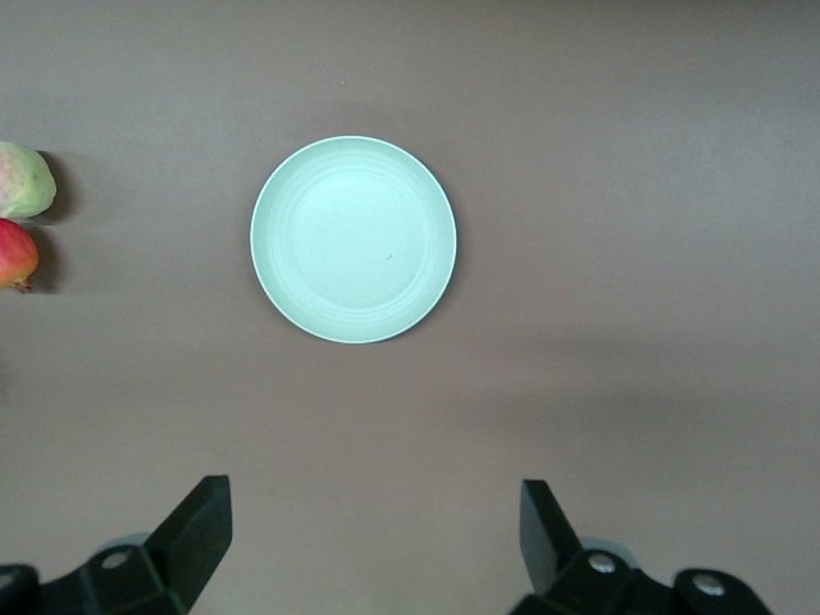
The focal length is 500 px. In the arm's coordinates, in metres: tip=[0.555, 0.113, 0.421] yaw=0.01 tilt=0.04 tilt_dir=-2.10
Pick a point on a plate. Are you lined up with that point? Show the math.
Plate: pixel (354, 224)
Spot straight below the gripper: (408, 306)
Gap right in the picture ≈ -0.060 m
Gap up in the picture ≈ 0.094 m
Picture right, in the arm's axes = (cos(yaw), sin(yaw)) = (cos(0.01), sin(0.01)) = (1.000, 0.010)
Picture up, in the arm's axes = (-sin(yaw), cos(yaw)) = (-0.010, 1.000)
Move = gap right * picture right + gap up * picture up = -0.060 * (1.000, 0.010) + 0.094 * (-0.010, 1.000) = (-0.061, 0.093) m
New position = tip + move = (0.555, 0.113) + (-0.061, 0.093) = (0.494, 0.206) m
Length of the move = sqrt((-0.061)^2 + 0.093^2) = 0.111 m
Lined up (within 0.02 m)? 0.111 >= 0.02, so no
